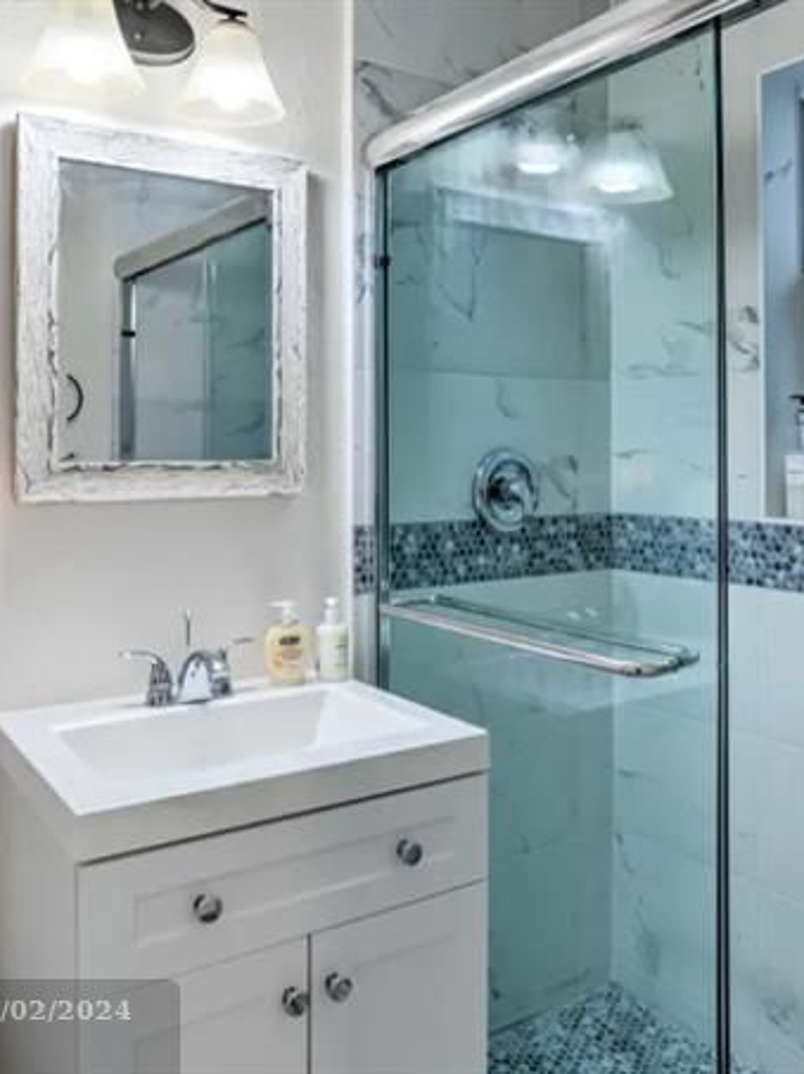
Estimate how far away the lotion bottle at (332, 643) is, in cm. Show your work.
Endpoints: (332, 595), (334, 681)
Real size ≈ 16.0 cm
Apparent size = √((334 − 332)² + (681 − 595)²) = 86 px
Focal length ≈ 920 px
Distance = focal length × real size / apparent size = 920 × 16.0 / 86 = 171.2 cm
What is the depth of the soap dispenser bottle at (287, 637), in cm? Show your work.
Endpoints: (285, 599), (289, 685)
Real size ≈ 15.6 cm
Apparent size = √((289 − 285)² + (685 − 599)²) = 86 px
Distance = focal length × real size / apparent size = 920 × 15.6 / 86 = 166.9 cm
